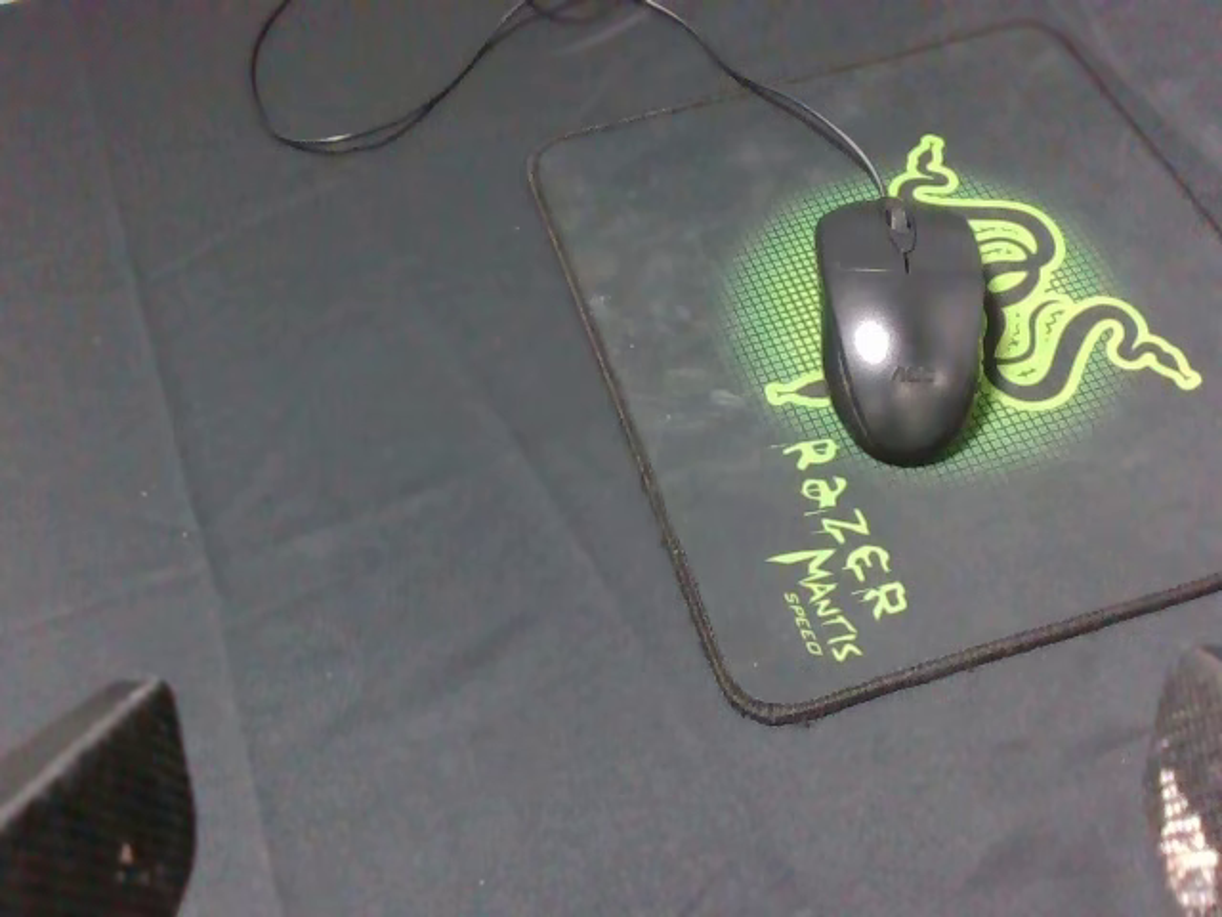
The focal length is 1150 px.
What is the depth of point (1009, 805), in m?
0.344
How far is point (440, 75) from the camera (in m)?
0.527
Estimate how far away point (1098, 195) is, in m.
0.463
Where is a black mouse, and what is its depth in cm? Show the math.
Pixel: (898, 331)
Edge pixels: (823, 337), (981, 326)
Size in pixels = √((981 - 823)² + (337 - 326)²) = 158 px
Actual size ≈ 5.3 cm
Depth = focal length × actual size / size in pixels = 1150 × 5.3 / 158 = 38.6 cm
